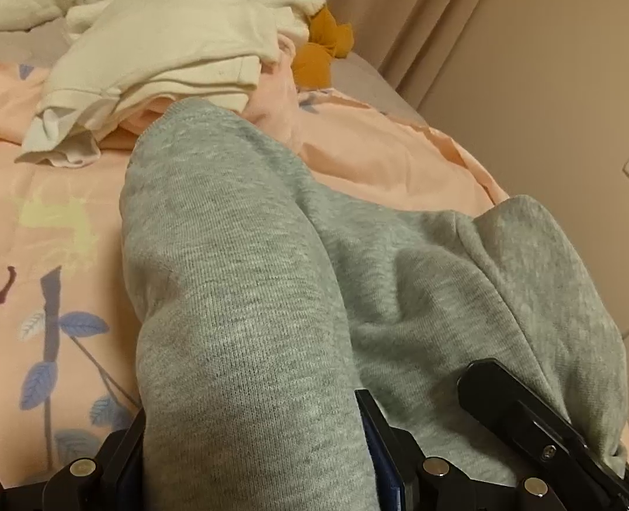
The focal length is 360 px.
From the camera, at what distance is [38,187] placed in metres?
0.237

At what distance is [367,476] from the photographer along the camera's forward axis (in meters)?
0.072

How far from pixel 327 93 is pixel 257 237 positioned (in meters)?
0.463

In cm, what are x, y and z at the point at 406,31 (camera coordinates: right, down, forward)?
(40.1, -92.4, 124.4)

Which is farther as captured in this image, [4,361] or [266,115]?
[266,115]

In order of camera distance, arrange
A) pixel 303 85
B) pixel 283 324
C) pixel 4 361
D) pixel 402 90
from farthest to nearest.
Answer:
pixel 402 90 > pixel 303 85 > pixel 4 361 > pixel 283 324

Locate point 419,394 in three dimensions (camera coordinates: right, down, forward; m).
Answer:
(0.039, 0.048, 0.119)

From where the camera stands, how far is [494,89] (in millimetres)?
1228

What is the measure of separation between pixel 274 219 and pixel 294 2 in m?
0.686

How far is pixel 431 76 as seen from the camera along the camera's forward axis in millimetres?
1387

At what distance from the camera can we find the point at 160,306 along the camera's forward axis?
99 millimetres

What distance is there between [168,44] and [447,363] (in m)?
0.332

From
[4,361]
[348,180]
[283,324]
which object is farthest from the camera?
[348,180]

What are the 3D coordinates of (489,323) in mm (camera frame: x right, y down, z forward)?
(64, 22, 118)

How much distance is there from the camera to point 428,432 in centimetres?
11.2

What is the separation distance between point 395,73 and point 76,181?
55.63 inches

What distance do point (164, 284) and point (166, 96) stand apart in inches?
9.63

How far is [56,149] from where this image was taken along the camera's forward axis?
268 millimetres

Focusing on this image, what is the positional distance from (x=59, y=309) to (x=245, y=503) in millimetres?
183

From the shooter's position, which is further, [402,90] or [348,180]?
[402,90]

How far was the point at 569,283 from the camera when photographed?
0.419ft

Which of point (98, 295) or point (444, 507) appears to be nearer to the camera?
point (444, 507)

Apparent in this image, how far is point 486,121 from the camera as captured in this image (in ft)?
4.180
